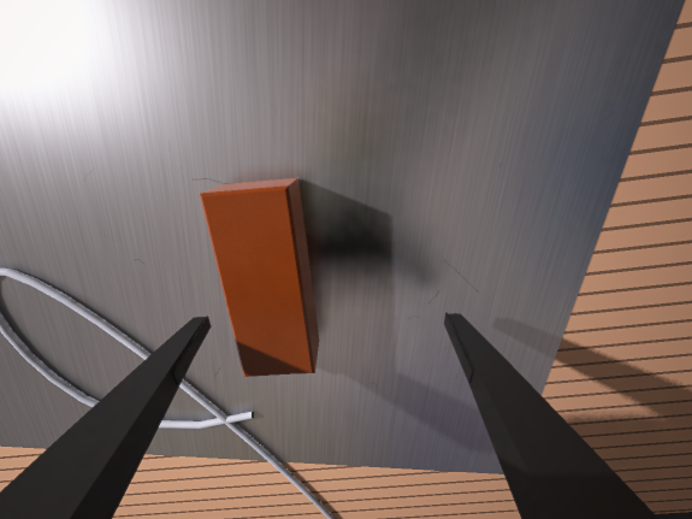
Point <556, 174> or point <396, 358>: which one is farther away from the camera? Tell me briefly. It would be point <396, 358>.
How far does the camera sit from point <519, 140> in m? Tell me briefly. Somewhere near 0.133 m.
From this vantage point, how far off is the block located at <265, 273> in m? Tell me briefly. The depth is 0.125 m.
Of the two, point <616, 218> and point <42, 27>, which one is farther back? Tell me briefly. I think point <616, 218>.
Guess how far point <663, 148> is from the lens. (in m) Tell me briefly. Roughly 0.135 m.
